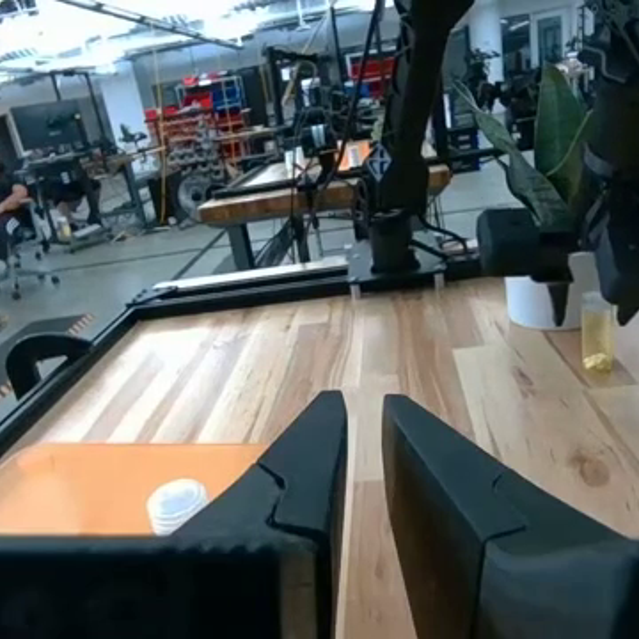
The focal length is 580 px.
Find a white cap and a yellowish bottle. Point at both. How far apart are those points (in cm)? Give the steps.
White cap: at (180, 497), depth ~ 31.5 cm
Yellowish bottle: at (593, 313), depth ~ 46.2 cm
Offset across the image ~ 31.6 cm
Depth offset = 46.2 - 31.5 = 14.7 cm
Distance = sqrt(offset across the image**2 + depth offset**2) = sqrt(31.6**2 + 14.7**2) = 34.9 cm
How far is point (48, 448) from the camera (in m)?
0.388
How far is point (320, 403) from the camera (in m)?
0.101
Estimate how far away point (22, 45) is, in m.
4.613
